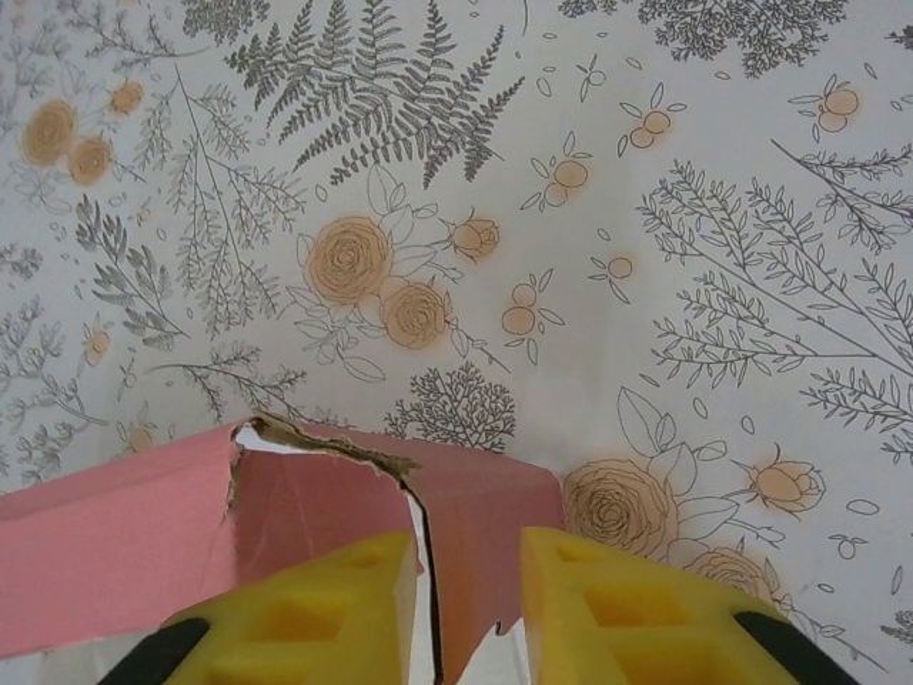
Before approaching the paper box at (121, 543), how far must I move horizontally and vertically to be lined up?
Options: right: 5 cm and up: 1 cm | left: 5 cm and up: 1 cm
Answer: left: 5 cm and up: 1 cm
